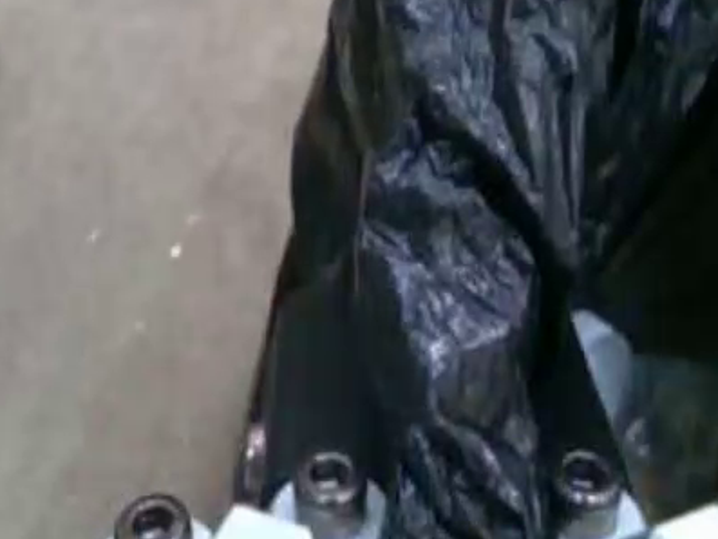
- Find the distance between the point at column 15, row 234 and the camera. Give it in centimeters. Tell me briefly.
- 41.9 cm.
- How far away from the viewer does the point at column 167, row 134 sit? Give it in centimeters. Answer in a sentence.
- The point at column 167, row 134 sits about 45.9 cm away.
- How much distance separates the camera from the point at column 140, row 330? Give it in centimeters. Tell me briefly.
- Around 41.9 cm.
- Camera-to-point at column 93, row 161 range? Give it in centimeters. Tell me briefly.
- Approximately 44.4 cm.
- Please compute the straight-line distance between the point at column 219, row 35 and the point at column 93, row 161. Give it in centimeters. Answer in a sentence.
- They're about 9.2 cm apart.
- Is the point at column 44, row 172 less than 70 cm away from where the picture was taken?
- yep
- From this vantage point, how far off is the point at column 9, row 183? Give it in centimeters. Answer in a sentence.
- I'd say 42.8 cm.
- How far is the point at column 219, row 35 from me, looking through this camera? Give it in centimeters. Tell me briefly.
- Roughly 48.9 cm.
